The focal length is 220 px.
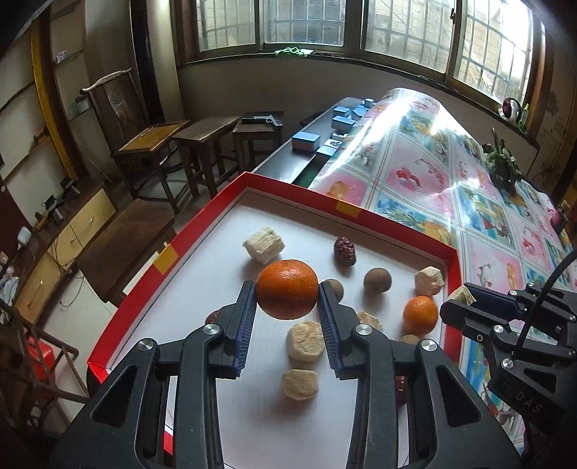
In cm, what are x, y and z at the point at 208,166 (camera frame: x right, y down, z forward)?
(-44.4, -40.1, 118.3)

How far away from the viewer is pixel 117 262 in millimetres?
539

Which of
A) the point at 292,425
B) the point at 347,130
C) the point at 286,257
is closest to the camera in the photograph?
the point at 292,425

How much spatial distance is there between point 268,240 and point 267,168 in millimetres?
165

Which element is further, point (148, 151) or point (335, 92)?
point (335, 92)

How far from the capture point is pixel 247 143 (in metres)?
1.397

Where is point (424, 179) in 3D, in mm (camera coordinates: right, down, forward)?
(227, -92, 305)

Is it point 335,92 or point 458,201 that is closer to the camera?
point 458,201

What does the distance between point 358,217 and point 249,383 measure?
0.185 meters

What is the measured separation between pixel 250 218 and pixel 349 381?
0.184m

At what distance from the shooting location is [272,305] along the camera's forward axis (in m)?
0.110

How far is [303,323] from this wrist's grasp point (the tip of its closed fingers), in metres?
0.034

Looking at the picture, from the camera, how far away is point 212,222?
22.5 centimetres

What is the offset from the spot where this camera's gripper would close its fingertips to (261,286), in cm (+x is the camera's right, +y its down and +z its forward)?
(-1.2, -0.9, -1.8)

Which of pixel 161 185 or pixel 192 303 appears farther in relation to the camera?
pixel 161 185

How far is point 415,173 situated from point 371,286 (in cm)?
24.0

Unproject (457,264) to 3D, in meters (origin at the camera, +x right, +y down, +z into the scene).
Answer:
(0.176, 0.030, 0.177)

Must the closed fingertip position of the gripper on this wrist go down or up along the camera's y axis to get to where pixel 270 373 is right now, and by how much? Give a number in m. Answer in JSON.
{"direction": "down", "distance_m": 0.065}

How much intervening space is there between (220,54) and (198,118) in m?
0.574

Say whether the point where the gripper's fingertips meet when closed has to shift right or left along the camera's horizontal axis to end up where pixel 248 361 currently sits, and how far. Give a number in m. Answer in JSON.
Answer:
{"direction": "left", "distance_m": 0.027}

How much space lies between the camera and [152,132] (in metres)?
1.152

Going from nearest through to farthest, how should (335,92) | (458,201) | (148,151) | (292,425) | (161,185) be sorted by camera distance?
(292,425) < (458,201) < (148,151) < (335,92) < (161,185)

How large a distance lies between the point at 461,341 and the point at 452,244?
152mm

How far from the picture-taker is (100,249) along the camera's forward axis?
566 mm

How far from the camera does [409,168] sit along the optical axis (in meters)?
0.307

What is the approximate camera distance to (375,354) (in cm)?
6.5

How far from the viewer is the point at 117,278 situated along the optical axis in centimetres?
50.5
